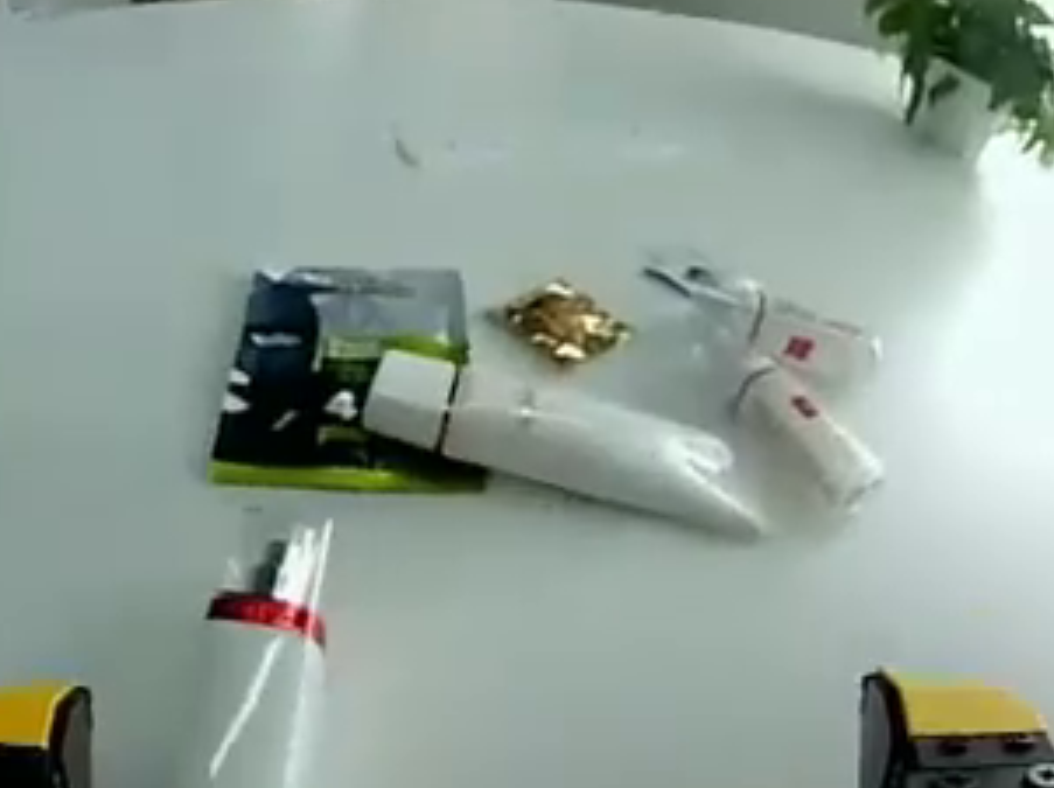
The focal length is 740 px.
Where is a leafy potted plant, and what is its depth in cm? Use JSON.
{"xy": [985, 50], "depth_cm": 78.8}
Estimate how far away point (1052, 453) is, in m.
0.39
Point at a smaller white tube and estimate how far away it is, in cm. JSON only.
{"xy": [782, 404], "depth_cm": 34.2}
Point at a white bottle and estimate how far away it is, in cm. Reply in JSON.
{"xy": [628, 457], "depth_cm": 30.9}
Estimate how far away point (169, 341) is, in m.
0.36
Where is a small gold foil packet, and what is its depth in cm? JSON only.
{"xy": [565, 323], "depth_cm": 41.2}
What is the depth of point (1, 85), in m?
0.61
